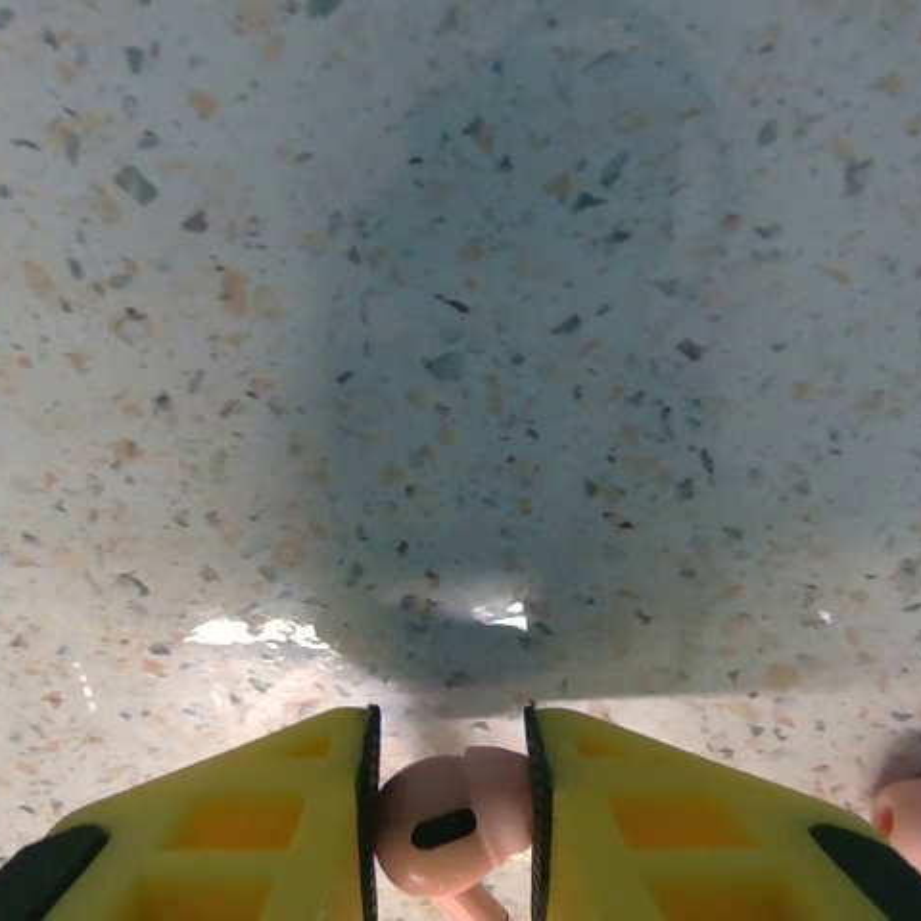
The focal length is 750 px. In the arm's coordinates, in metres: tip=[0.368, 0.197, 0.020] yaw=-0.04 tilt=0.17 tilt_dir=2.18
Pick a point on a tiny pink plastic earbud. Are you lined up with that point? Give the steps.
Tiny pink plastic earbud: pixel (453, 814)
Where the gripper would land: (453, 747)
Error right in the picture ≈ 0.001 m
Error up in the picture ≈ -0.002 m
Picture right, in the arm's axes = (cos(yaw), sin(yaw)) = (cos(-0.04), sin(-0.04)) = (0.999, -0.040)
Picture up, in the arm's axes = (-sin(yaw), cos(yaw)) = (0.040, 0.999)
Move = error right · picture right + error up · picture up = 0.001 · (0.999, -0.040) + (-0.002) · (0.040, 0.999) = (0.001, -0.002) m
Goal = tip + move = (0.368, 0.197) + (0.001, -0.002) = (0.369, 0.195) m
Distance to move = √(0.001² + (-0.002)²) = 0.002 m
Lined up (within 0.02 m)? 0.002 < 0.02, so yes
